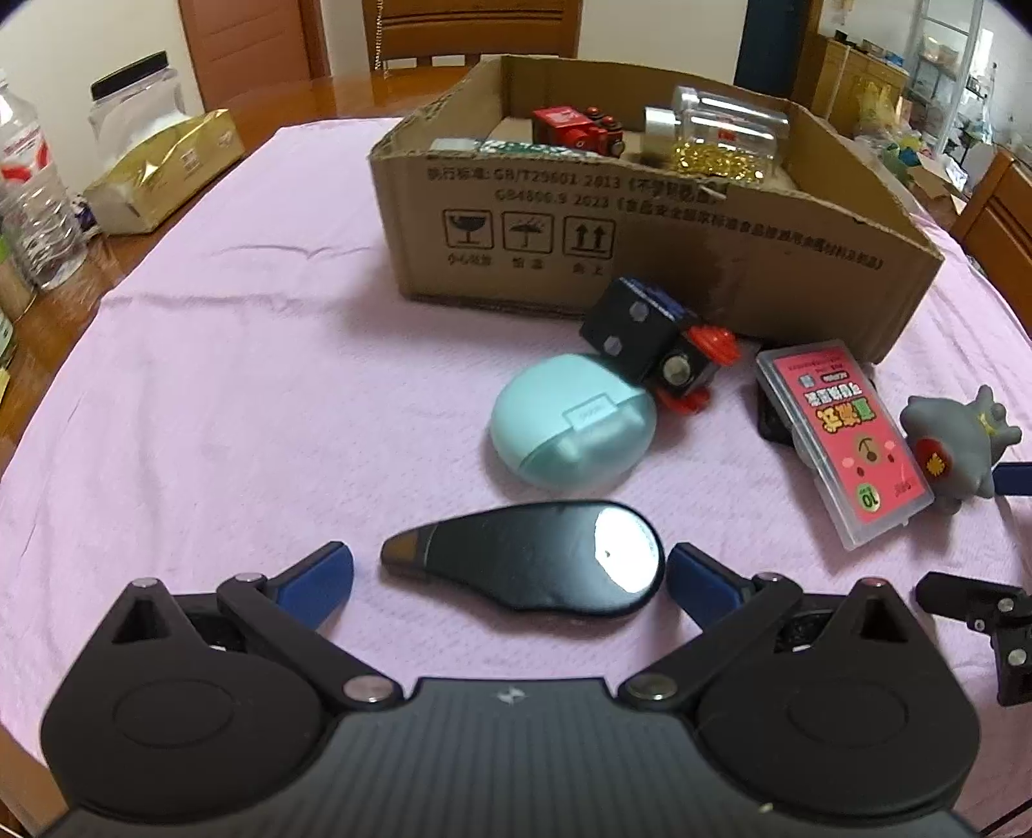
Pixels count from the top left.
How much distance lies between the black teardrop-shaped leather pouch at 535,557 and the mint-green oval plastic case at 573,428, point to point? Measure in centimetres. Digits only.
4.3
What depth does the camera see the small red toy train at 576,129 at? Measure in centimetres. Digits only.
26.1
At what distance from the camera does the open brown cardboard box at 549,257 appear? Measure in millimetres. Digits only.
187
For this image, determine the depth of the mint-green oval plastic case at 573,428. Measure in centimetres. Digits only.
15.3
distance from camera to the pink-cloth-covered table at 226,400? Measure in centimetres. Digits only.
18.7
